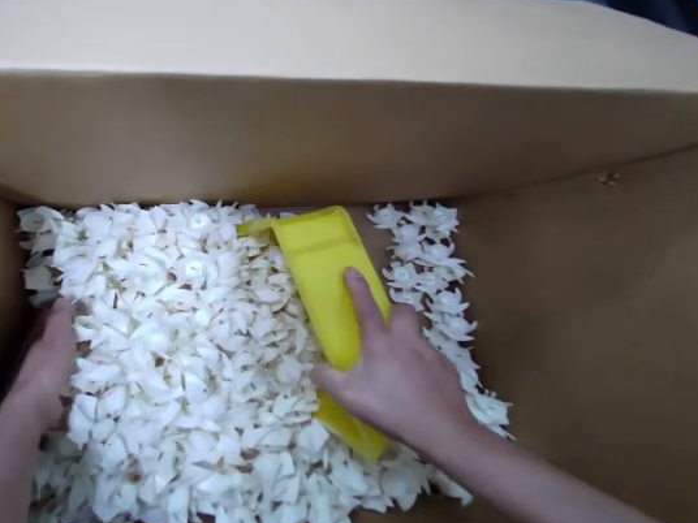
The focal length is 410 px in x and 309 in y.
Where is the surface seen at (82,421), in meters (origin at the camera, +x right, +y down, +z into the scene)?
(-0.216, 0.176, 0.340)

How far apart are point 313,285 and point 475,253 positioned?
11.40 inches

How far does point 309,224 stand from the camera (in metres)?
0.342

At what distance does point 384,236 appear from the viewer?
584 millimetres

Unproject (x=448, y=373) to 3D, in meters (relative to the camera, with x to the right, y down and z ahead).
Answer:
(0.065, 0.102, 0.359)

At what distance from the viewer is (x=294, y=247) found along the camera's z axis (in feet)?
1.110

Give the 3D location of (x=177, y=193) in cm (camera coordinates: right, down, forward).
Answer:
(-16.8, -8.7, 38.1)

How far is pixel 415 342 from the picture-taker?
0.361 metres

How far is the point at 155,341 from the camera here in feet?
1.134

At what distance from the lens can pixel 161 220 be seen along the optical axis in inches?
14.63

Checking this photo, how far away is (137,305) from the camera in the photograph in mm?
377

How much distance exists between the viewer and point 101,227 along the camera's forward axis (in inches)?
14.31

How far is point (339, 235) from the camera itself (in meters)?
0.357
